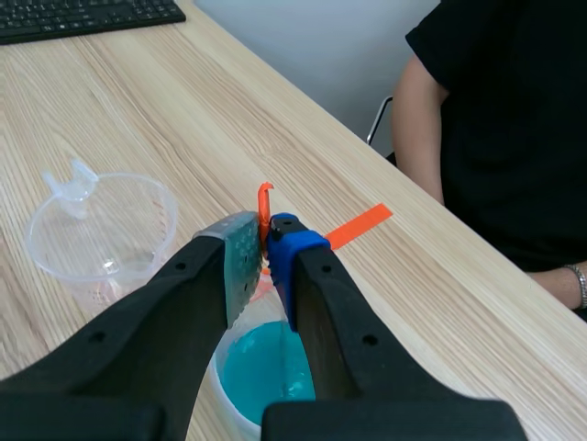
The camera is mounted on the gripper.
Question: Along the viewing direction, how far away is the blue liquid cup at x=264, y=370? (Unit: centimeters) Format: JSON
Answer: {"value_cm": 25}

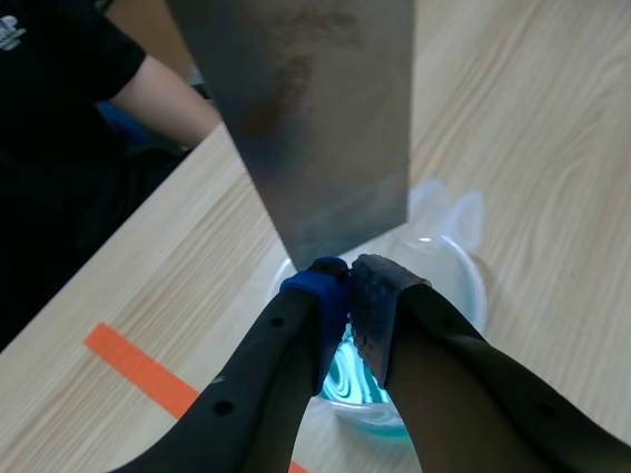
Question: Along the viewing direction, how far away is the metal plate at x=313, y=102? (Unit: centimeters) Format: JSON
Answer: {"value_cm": 9}

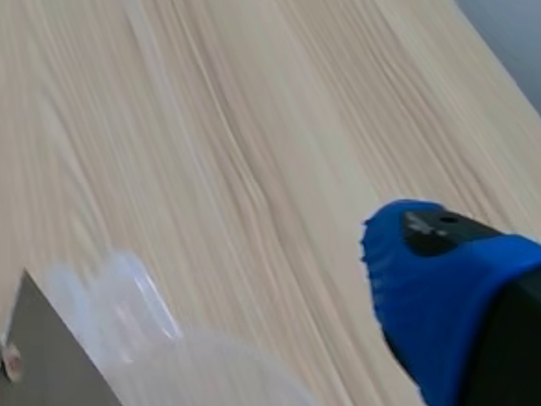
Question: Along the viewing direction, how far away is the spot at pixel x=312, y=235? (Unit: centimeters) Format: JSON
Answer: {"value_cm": 37}

